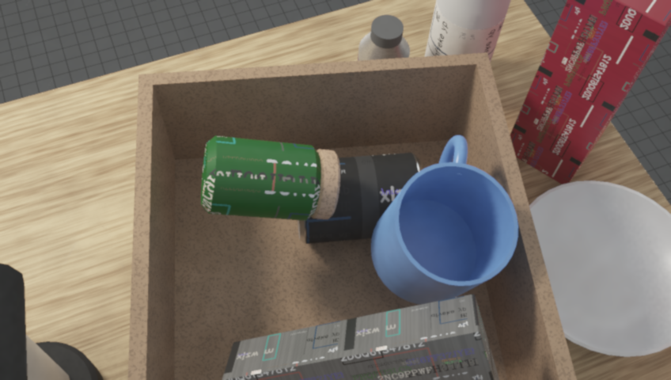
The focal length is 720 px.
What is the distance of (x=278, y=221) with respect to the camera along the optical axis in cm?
67.4

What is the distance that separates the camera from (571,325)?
0.622 m

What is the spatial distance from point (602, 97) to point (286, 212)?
276mm

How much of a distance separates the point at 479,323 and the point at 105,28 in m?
1.448

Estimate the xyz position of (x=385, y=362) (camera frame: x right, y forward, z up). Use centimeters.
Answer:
(3.3, 47.5, -11.3)

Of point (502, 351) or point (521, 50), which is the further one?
point (521, 50)

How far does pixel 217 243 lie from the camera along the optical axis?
66.0cm

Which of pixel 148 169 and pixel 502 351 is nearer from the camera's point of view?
pixel 148 169

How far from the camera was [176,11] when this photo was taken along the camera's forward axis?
1.720 m

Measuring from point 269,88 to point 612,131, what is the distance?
0.362 meters

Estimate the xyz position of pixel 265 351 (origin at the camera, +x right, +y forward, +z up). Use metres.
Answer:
(-0.049, 0.507, -0.114)

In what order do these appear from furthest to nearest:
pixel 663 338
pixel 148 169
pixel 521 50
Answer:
1. pixel 521 50
2. pixel 663 338
3. pixel 148 169

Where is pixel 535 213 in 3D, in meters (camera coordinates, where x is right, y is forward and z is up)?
(0.183, 0.661, -0.021)

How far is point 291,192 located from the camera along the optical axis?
0.545 meters

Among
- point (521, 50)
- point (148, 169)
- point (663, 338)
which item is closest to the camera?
point (148, 169)

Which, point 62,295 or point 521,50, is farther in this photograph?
point 521,50

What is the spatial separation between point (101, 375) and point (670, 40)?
158.9 centimetres

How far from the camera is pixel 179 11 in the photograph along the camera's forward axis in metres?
1.721

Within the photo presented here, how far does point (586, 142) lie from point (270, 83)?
0.285m

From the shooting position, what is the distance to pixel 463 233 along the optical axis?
605 mm

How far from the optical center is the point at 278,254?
657 mm

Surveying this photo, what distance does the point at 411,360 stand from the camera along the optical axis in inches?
18.60

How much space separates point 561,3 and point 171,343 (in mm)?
1486
